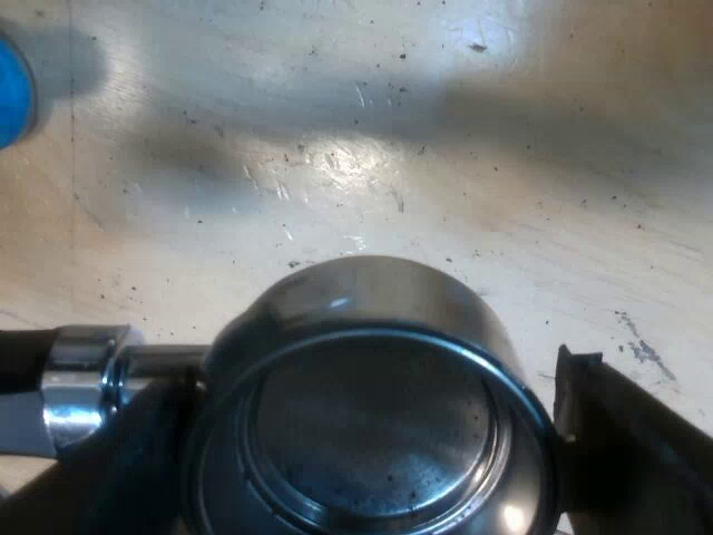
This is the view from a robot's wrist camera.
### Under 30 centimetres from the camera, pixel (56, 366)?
yes

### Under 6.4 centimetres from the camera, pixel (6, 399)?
no

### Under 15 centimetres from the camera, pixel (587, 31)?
no

